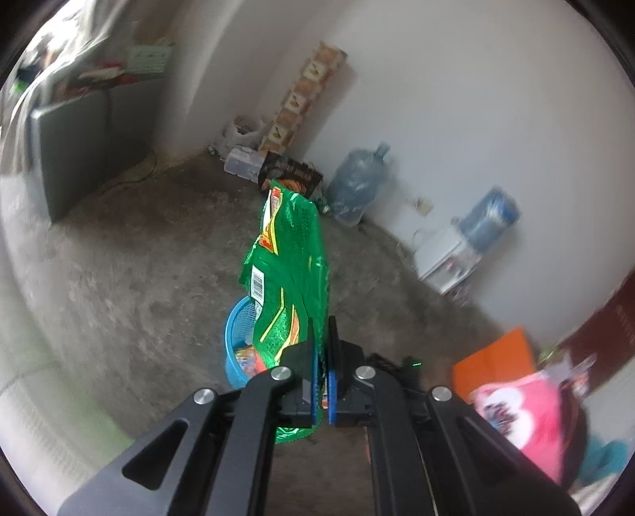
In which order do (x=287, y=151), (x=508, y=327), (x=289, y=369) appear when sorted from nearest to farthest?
(x=289, y=369) → (x=287, y=151) → (x=508, y=327)

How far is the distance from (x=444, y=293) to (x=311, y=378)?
1.638m

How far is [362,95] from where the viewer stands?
106.7 cm

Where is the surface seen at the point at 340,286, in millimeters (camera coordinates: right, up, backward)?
(103, -80, -1041)

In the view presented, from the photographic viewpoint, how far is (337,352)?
0.089m

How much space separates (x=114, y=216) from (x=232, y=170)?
24.72 inches

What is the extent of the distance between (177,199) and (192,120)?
38.2cm

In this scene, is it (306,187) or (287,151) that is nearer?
(306,187)

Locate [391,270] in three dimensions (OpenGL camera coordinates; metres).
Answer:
(0.426, -0.017, -1.342)

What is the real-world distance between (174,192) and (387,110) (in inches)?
45.04

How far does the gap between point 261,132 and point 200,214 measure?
0.611 metres

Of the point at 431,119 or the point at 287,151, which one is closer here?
the point at 431,119

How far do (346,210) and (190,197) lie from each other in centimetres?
78.7

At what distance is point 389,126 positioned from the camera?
45.03 inches

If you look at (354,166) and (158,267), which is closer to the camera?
(158,267)

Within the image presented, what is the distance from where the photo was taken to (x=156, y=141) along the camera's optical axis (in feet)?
2.745

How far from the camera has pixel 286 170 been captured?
1.030 metres

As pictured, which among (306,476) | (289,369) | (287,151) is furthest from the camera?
(287,151)

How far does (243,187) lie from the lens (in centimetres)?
113.4

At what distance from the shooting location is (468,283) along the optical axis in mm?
1541

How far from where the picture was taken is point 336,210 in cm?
129.1

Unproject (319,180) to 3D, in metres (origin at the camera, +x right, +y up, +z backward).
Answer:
(0.012, 0.415, -1.109)

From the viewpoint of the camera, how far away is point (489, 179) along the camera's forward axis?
1126 mm
